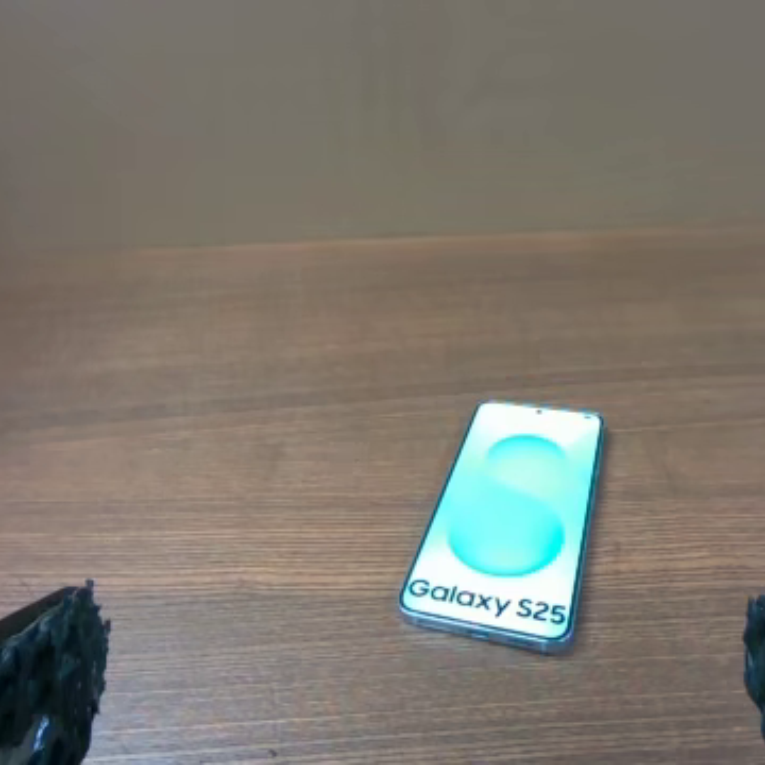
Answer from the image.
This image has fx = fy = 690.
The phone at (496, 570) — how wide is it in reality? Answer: Looks like 70 millimeters.
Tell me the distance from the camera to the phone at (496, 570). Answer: That's 289 millimeters.
